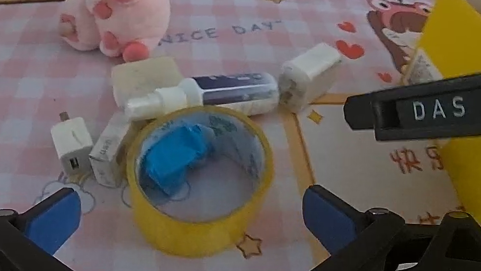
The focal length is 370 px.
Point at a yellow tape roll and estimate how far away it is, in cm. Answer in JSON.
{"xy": [200, 181], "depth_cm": 24.3}
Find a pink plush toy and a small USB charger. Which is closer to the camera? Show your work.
Pink plush toy: at (122, 14), depth ≈ 29.6 cm
Small USB charger: at (71, 149), depth ≈ 22.6 cm
Comparison: 22.6 < 29.6
Closer to the camera: small USB charger
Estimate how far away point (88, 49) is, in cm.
33.9
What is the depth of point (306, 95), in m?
0.28
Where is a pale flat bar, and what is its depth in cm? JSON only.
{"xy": [146, 78], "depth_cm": 27.6}
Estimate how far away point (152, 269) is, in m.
0.20
